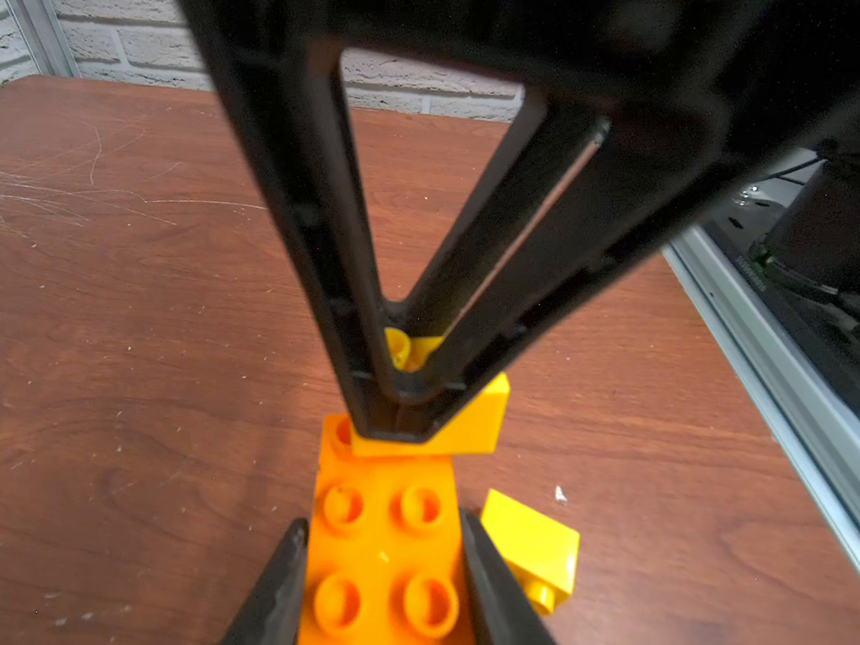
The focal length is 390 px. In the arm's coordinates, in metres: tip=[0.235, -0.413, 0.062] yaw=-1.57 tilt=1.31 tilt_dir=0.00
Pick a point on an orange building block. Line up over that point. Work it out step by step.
Orange building block: at (385, 573)
Going straight down, the gripper lands at: (387, 528)
Error right in the image ~ -0.001 m
Error up in the image ~ -0.012 m
Image right, in the arm's axes = (cos(yaw), sin(yaw)) = (cos(-1.57), sin(-1.57)) = (0.001, -1.000)
Image up, in the arm's axes = (-sin(yaw), cos(yaw)) = (1.000, 0.001)
Move = error right * image right + error up * image up = -0.001 * (0.001, -1.000) + (-0.012) * (1.000, 0.001) = (-0.012, 0.001) m
Target = tip + move = (0.235, -0.413) + (-0.012, 0.001) = (0.223, -0.412) m
Length of the move = sqrt((-0.012)**2 + 0.001**2) = 0.012 m
Lined up to begin with (within 0.02 m)? 0.012 < 0.02, so yes
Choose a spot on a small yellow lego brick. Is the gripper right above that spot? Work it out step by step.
Small yellow lego brick: at (536, 544)
Going straight down, the gripper lands at: (387, 528)
Error right in the image ~ 0.048 m
Error up in the image ~ 0.009 m (measured in the arm's xy plane; from this camera angle, the point appears below the landing spot)
Image right, in the arm's axes = (cos(yaw), sin(yaw)) = (cos(-1.57), sin(-1.57)) = (0.001, -1.000)
Image up, in the arm's axes = (-sin(yaw), cos(yaw)) = (1.000, 0.001)
Move = error right * image right + error up * image up = 0.048 * (0.001, -1.000) + 0.009 * (1.000, 0.001) = (0.009, -0.048) m
Target = tip + move = (0.235, -0.413) + (0.009, -0.048) = (0.244, -0.461) m
Length of the move = sqrt(0.009**2 + (-0.048)**2) = 0.049 m
Lined up (within 0.02 m)? 0.049 >= 0.02, so no
